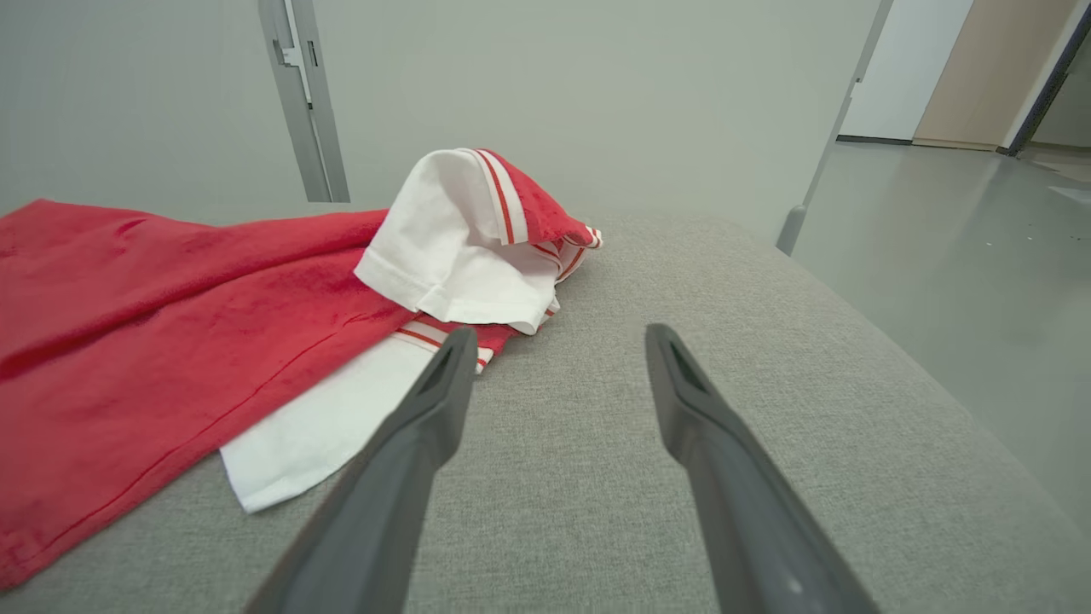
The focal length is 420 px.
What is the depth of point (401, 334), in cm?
25.5
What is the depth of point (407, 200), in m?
0.241
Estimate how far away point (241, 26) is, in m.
0.606
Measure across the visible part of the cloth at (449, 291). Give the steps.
Real size: about 20.3 cm
Opposite edges: (319, 482), (527, 177)
Size in the image = sqrt((527 - 319)^2 + (482 - 177)^2) = 369 px
